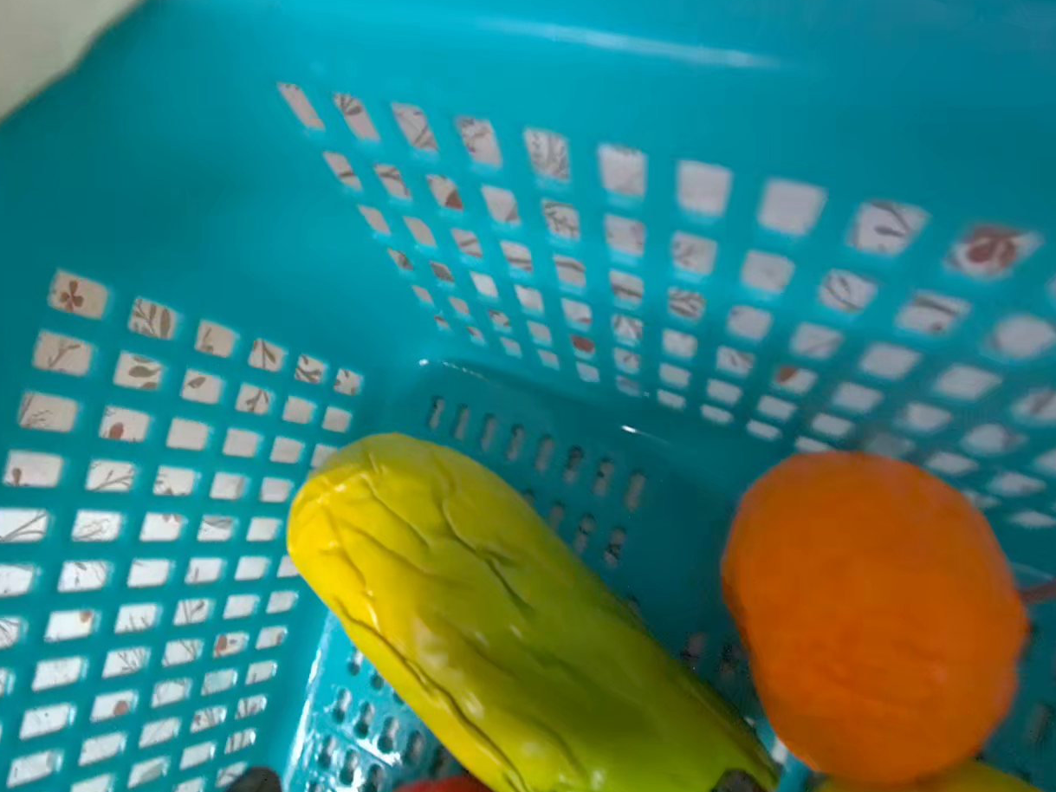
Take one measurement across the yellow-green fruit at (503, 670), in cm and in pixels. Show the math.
Real size ≈ 4.8 cm
Edge pixels: (436, 737), (598, 577)
Size in the image = √((598 - 436)² + (737 - 577)²) = 228 px
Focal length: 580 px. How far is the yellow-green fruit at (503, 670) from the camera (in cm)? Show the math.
Depth = focal length × real size / size in the image = 580 × 4.8 / 228 = 12.2 cm
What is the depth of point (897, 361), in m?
0.088
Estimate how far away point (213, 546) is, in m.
0.146
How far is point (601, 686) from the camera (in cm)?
12.0
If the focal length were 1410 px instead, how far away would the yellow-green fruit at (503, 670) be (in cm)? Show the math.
Depth = focal length × real size / size in the image = 1410 × 4.8 / 228 = 29.7 cm
